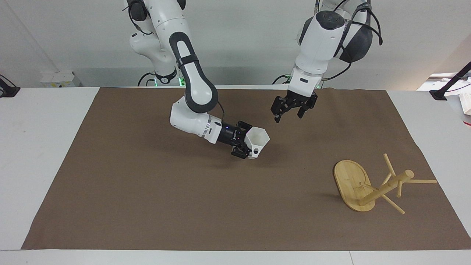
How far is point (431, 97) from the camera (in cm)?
125.1
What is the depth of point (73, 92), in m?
1.206
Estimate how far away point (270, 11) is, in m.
1.527
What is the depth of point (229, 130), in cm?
80.4
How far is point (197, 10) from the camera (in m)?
1.496
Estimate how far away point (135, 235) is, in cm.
80.3
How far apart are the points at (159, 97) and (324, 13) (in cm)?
91.1
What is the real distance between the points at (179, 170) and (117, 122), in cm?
42.0
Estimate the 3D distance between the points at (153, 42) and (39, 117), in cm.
66.8
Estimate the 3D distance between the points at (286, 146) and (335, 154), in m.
0.219
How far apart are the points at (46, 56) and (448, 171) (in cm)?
259.3
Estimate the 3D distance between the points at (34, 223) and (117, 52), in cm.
133.0
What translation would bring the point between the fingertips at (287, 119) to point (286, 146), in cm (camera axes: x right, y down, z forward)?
5.1, 11.0, 25.1
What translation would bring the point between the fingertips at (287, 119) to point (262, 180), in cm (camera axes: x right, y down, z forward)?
-7.0, 24.7, 15.2
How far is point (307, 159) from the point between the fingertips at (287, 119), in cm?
29.9
